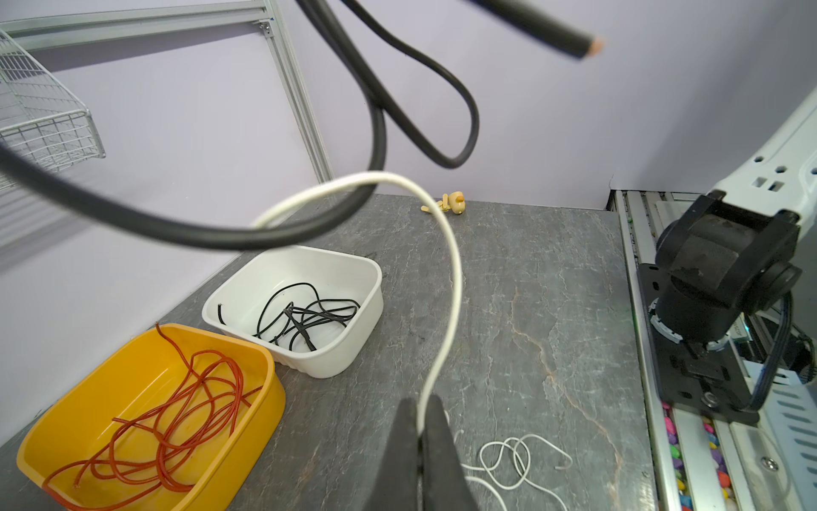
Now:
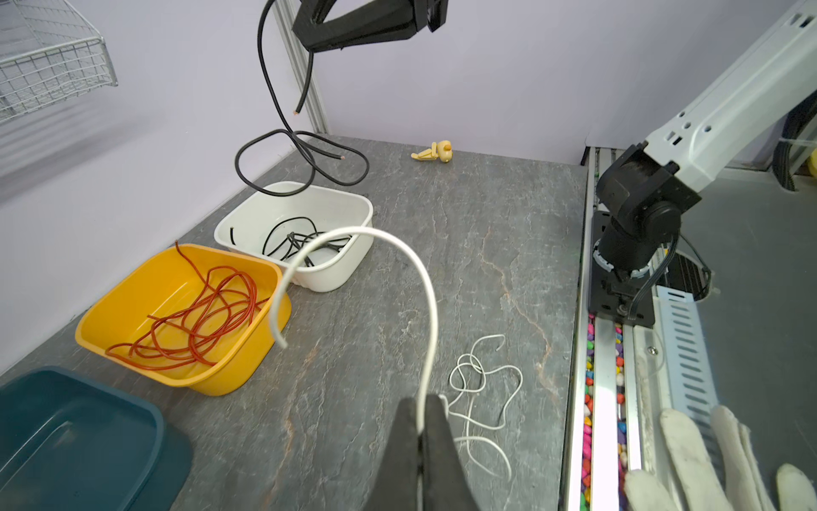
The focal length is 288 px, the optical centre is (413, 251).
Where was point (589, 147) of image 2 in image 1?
[614, 190]
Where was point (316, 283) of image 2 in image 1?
[316, 367]
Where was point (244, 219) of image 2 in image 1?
[236, 291]
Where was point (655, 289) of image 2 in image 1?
[743, 366]
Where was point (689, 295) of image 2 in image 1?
[793, 374]
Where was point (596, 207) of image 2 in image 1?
[639, 259]
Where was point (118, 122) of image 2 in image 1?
[112, 192]
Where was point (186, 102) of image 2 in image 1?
[187, 168]
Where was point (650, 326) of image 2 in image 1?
[754, 423]
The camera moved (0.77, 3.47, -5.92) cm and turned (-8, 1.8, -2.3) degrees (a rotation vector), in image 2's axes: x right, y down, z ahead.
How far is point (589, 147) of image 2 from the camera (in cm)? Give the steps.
In image 1: (614, 190)
Lens distortion: small
With the camera's turn undone = (614, 190) rotated by (8, -1.8, 2.3) degrees = (611, 157)
Disparity in x = 611 - 589 = 22 px
Pixels from centre = 611 - 413 = 198 px
Depth = (focal length * move right - pixels from centre * move ahead) / disparity = (288 * 0.77 - 198 * (-5.92)) / 22 = (221.76 - (-1172.16)) / 22 = 1393.92 / 22 = 63.4 cm
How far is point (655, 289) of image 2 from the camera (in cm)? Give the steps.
In image 1: (743, 366)
Lens distortion: small
With the camera's turn undone = (743, 366) rotated by (8, -1.8, 2.3) degrees = (705, 330)
Disparity in x = 705 - 655 = 50 px
Pixels from centre = 705 - 413 = 292 px
Depth = (focal length * move right - pixels from centre * move ahead) / disparity = (288 * 0.77 - 292 * (-5.92)) / 50 = (221.76 - (-1728.64)) / 50 = 1950.4 / 50 = 39.0 cm
